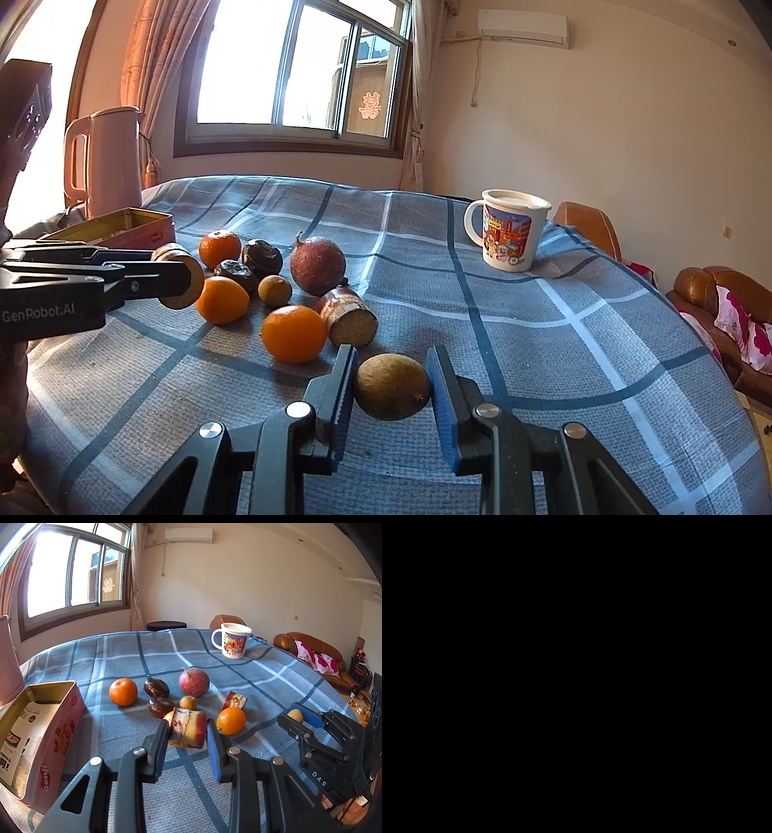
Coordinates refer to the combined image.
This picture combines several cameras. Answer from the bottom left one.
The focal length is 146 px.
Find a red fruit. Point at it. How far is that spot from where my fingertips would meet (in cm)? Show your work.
Where the fingertips would meet: at (186, 723), depth ≈ 13.1 cm
Red fruit: at (194, 683), depth ≈ 22.4 cm
Forward = object depth - fingertip depth = 22.4 - 13.1 = 9.3 cm
Right of the fingertips ≈ 1.2 cm
Down from the fingertips ≈ -4.0 cm
Straight-line distance = √(forward² + right² + down²) = √(9.3² + 1.2² + (-4.0)²) = 10.2 cm
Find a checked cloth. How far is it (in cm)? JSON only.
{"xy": [119, 656], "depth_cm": 35.2}
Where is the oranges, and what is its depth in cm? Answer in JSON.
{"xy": [123, 691], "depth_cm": 20.1}
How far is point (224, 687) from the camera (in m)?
0.277
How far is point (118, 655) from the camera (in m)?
0.355
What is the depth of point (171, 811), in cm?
9.5
